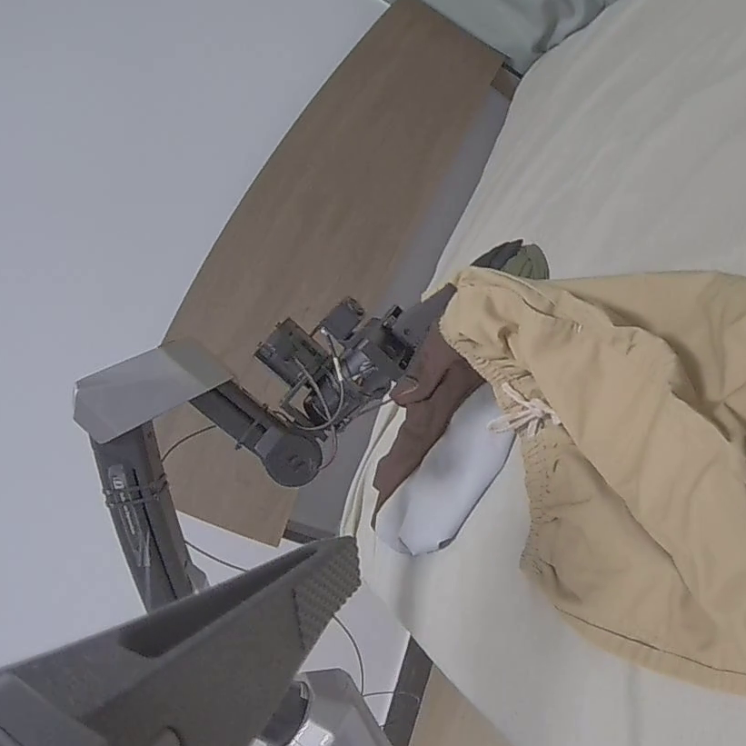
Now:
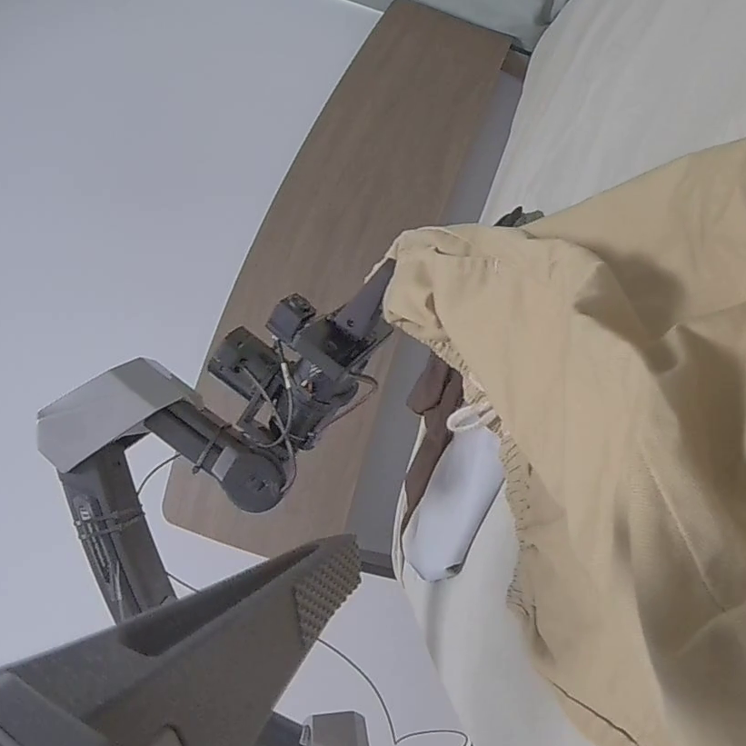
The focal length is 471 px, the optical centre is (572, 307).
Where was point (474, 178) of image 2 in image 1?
[452, 185]
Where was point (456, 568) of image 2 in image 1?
[446, 542]
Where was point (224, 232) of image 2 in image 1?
[204, 195]
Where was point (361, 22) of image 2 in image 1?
[366, 9]
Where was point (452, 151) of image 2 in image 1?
[435, 155]
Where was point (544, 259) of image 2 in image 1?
[625, 338]
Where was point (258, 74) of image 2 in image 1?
[258, 39]
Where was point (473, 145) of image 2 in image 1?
[455, 154]
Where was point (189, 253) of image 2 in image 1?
[165, 210]
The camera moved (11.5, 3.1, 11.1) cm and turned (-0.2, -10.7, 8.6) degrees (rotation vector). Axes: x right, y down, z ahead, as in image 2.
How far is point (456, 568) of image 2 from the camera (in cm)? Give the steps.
Same point in image 1: (446, 542)
Lens distortion: too large to triangulate
Depth by eye ≈ 46.4 cm
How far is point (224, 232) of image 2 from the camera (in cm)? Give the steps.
Same point in image 1: (204, 195)
Lens distortion: too large to triangulate
Depth by eye ≈ 97.2 cm
